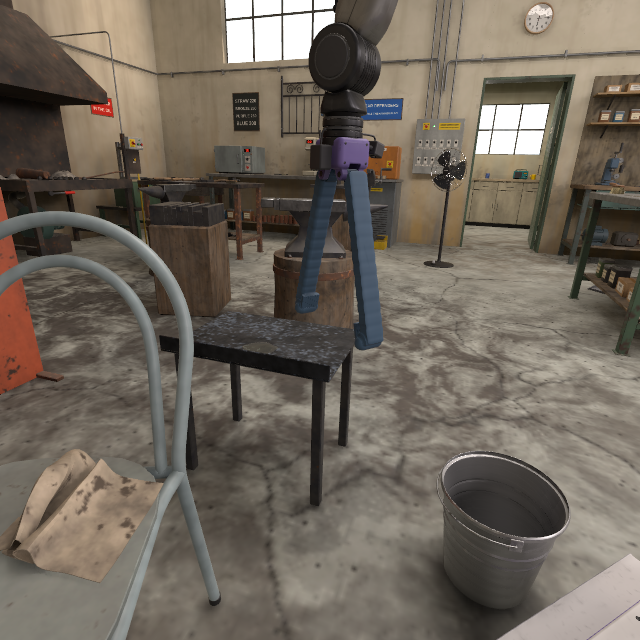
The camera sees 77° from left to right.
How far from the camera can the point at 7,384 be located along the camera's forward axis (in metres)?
1.780

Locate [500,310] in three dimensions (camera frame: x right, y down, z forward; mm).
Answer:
(1358, -71, 3043)

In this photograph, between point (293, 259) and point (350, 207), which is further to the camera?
point (293, 259)

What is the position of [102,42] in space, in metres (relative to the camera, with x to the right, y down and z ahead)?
(-2.888, -3.685, 5.372)

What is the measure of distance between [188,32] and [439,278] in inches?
210.68

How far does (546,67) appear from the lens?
4756mm

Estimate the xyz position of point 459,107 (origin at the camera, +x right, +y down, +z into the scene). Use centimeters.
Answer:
(178.2, -271.5, 516.8)

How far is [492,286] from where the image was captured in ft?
12.132

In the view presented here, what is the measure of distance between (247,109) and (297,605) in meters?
6.458

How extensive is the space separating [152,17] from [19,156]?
3.285 m

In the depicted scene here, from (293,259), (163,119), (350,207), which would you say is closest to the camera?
(350,207)

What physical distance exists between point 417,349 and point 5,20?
15.874 feet

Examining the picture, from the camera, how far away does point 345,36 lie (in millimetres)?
551

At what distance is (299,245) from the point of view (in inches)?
87.62

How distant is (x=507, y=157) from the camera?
26.228 ft

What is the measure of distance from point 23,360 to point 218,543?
4.494 ft

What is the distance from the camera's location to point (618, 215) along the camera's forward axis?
498.6cm

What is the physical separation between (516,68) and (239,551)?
19.150 feet

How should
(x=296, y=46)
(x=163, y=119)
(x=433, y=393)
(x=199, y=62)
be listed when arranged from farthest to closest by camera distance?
(x=163, y=119) → (x=199, y=62) → (x=296, y=46) → (x=433, y=393)

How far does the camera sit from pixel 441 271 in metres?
4.217

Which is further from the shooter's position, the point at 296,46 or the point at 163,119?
the point at 163,119

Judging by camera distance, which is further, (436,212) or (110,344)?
(436,212)

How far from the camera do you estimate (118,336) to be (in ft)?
7.843
